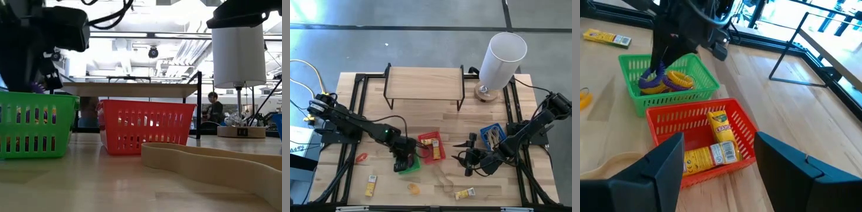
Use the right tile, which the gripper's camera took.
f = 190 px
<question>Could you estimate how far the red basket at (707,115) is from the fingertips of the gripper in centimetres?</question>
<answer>19.9 centimetres</answer>
